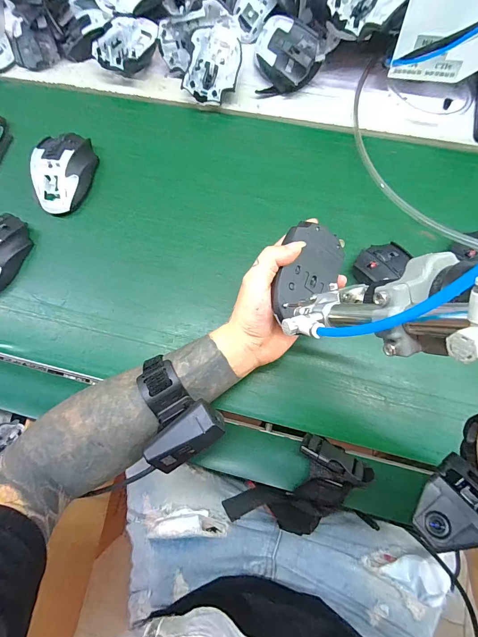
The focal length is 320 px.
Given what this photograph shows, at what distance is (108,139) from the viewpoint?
464 mm

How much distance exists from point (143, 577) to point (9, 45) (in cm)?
82.7

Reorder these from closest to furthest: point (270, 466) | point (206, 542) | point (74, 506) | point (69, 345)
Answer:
1. point (270, 466)
2. point (69, 345)
3. point (206, 542)
4. point (74, 506)

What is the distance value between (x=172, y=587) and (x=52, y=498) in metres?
0.247

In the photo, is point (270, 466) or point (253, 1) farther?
point (253, 1)

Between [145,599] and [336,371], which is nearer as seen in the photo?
[336,371]

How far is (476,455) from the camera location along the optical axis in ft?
0.601

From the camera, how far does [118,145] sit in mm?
462

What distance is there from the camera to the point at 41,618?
49.1 cm

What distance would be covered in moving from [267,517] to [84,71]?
0.737m

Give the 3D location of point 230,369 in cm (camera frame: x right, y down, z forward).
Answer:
(-0.8, 4.9, 31.0)

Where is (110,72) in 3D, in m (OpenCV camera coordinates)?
(-0.193, -0.371, 0.487)

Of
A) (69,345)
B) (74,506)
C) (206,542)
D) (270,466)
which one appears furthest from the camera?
(74,506)

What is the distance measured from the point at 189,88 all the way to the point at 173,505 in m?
0.587

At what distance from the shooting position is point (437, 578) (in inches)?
16.09

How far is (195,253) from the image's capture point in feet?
1.353

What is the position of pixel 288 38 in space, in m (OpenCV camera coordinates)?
(0.064, -0.360, 0.415)

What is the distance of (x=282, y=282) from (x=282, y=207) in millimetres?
173

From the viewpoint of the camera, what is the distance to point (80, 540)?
0.548 m

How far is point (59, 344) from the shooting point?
15.47 inches

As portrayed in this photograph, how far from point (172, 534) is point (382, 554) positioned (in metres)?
0.287

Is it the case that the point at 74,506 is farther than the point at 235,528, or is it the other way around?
the point at 74,506

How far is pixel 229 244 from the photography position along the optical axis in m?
0.413
